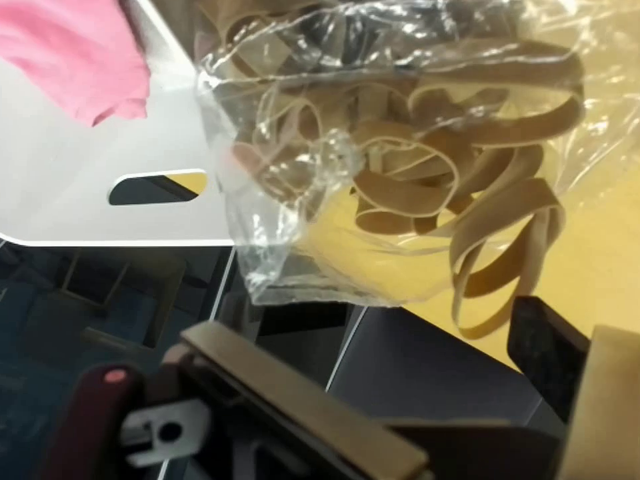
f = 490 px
Which sits further from the lens, point (433, 32) or point (96, 111)? Tell me briefly.
Point (96, 111), I'd say.
Estimate the camera's range to point (266, 324). Tell me briefly.
3.520 m.
Let me know whether point (105, 209) is farther from the camera than 0.7 m.
No.
When you look at this picture and think about how far things are from the camera, which would you say is nearer, point (29, 387) or point (481, 95)? Answer in a sentence.
Point (481, 95) is in front.
Does the gap between the lens and point (387, 89) exceed 0.09 m?
Yes.
Measure point (266, 324) to point (29, 387), straight line. Tell me briefly.
About 1.634 m.
How far is it from point (387, 89) over to point (433, 32)? Answer in a sentence.
They're about 0.020 m apart.
